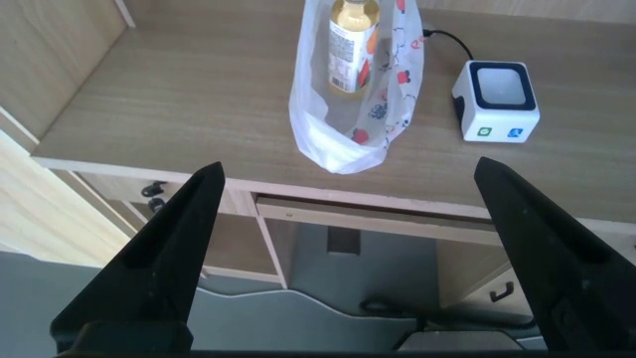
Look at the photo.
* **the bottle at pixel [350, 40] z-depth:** 46 centimeters
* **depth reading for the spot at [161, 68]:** 59 centimeters
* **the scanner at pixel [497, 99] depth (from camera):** 47 centimeters
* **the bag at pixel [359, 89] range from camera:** 54 centimeters
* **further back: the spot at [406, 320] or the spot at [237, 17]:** the spot at [406, 320]
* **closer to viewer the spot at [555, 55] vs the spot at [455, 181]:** the spot at [455, 181]
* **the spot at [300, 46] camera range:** 44 centimeters
